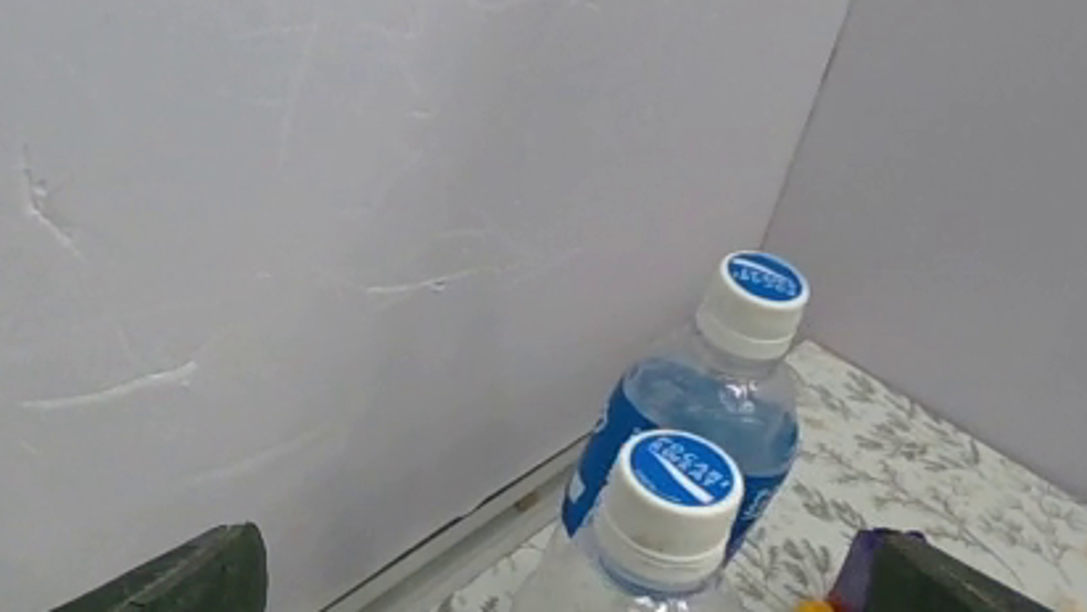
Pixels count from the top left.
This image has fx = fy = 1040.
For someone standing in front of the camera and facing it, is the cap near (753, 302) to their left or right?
left
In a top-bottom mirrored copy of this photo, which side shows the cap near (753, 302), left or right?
right
